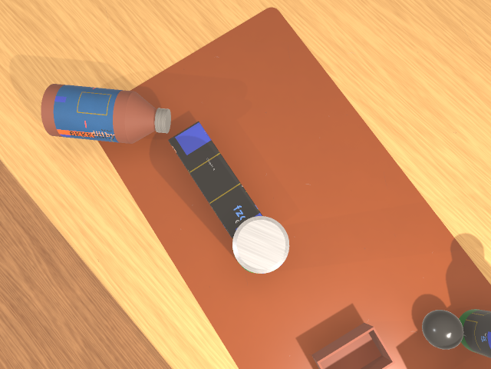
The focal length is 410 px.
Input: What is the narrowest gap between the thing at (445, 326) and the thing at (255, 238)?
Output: 181 mm
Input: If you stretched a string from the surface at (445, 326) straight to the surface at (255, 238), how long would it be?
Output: 246 mm
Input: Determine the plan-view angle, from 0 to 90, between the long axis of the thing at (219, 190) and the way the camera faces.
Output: 33°
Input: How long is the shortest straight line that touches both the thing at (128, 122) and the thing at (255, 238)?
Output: 156 mm
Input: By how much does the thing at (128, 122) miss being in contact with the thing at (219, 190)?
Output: 8 mm
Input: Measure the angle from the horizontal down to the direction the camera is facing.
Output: 78°
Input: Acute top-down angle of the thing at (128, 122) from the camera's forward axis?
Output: 83°
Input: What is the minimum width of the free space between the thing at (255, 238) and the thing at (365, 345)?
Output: 109 mm
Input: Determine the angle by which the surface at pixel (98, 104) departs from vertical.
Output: 90°
